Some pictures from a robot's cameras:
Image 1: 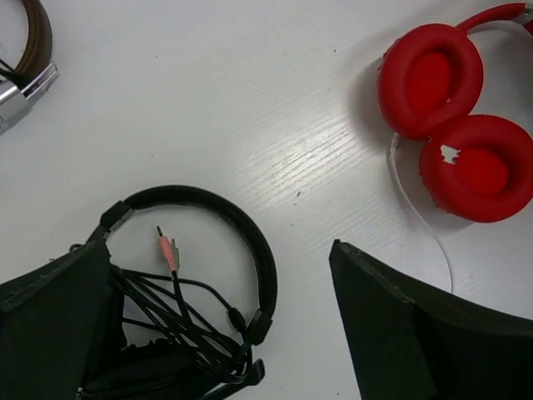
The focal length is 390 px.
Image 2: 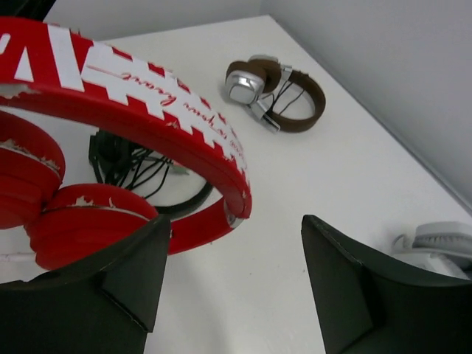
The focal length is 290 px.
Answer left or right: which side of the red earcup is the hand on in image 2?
right
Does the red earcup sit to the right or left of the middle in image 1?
right
